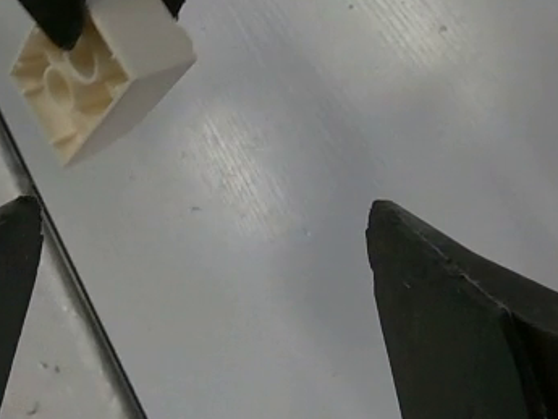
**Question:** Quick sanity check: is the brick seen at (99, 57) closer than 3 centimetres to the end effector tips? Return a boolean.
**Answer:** False

